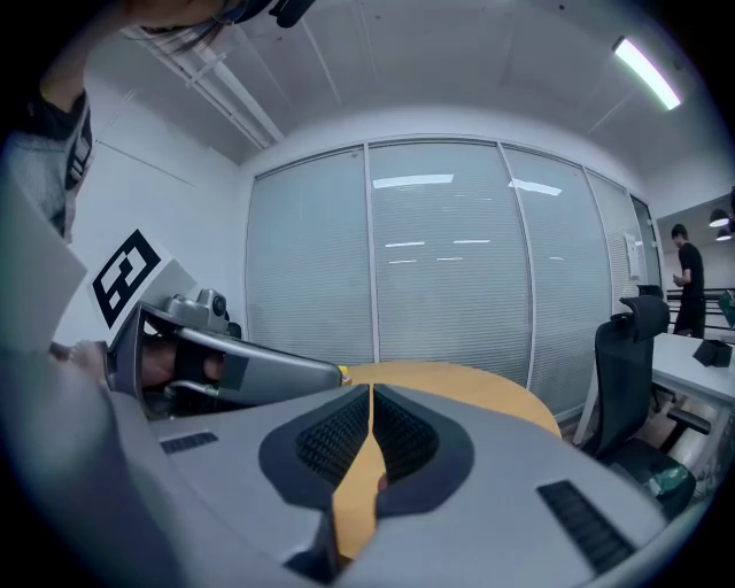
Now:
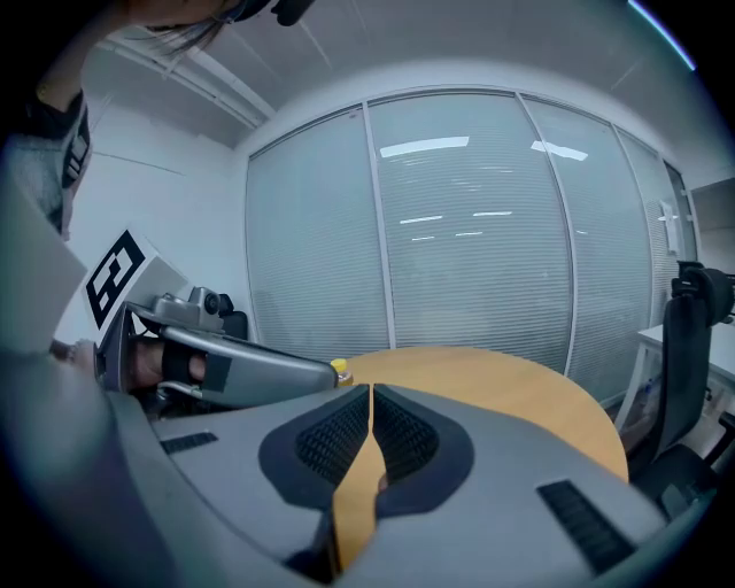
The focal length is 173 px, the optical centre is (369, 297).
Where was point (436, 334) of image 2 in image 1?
[414, 351]
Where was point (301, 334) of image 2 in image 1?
[294, 348]
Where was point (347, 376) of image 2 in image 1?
[347, 378]
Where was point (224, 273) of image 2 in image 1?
[222, 285]
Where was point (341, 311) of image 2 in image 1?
[333, 329]
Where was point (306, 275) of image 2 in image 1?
[302, 294]
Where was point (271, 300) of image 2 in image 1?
[266, 314]
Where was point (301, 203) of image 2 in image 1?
[302, 230]
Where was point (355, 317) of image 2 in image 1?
[345, 334]
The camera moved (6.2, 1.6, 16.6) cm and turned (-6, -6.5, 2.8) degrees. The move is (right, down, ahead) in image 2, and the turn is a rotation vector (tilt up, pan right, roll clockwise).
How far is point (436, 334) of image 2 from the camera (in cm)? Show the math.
Same point in image 1: (414, 351)
Lens distortion: small
With the camera's turn undone = (414, 351) rotated by (6, 6.5, -2.8) degrees = (436, 331)
Disparity in y = 331 - 334 = -3 px, too small to triangulate
Depth ≈ 89.7 cm
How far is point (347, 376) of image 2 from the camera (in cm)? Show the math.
Same point in image 1: (347, 378)
Lens distortion: small
With the camera's turn undone = (347, 378) rotated by (6, 6.5, -2.8) degrees = (371, 357)
Disparity in x = 371 - 347 = 24 px
Pixels from centre = 371 - 369 = 2 px
Depth = (focal length × move right - pixels from centre × move ahead) / disparity = (173 × 6.2 - 2 × 16.6) / 24 = (1072.6 - 33.2) / 24 = 1039.4 / 24 = 43.3 cm
